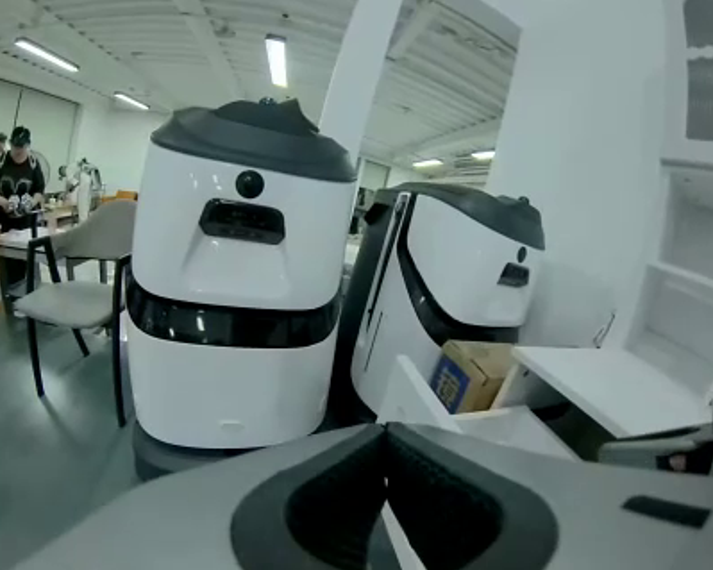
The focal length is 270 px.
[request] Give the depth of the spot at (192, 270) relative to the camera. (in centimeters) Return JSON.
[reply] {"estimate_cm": 51.3}
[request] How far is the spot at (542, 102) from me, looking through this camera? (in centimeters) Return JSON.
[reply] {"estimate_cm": 103.9}
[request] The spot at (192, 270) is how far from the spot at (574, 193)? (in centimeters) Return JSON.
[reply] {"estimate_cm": 130.3}
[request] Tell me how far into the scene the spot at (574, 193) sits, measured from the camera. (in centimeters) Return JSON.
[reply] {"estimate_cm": 86.3}
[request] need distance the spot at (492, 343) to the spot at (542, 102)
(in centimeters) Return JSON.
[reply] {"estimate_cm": 131.4}
